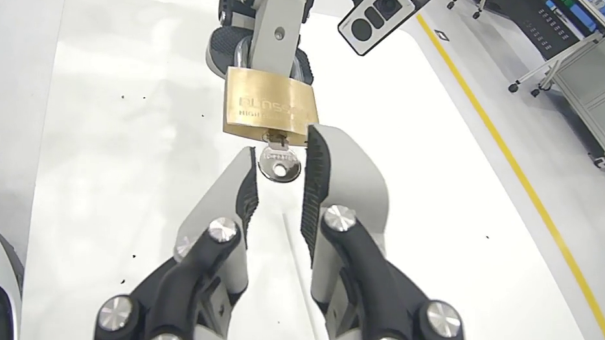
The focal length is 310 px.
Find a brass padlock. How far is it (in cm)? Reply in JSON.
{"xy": [269, 111], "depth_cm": 14.6}
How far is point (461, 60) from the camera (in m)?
2.175
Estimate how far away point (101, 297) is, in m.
0.236
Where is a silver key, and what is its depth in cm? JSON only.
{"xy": [278, 162], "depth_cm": 14.6}
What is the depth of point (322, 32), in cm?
51.7
